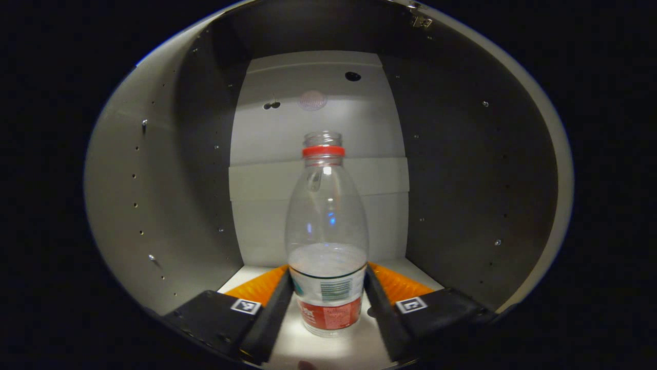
A string stretched from the pale back panel @ (x=318, y=118) to the surface at (x=457, y=237) would measure 33 centimeters.
The pale back panel @ (x=318, y=118) has a depth from the camera of 30 centimeters.
The surface at (x=322, y=131) lies at roughly 30 centimeters from the camera.
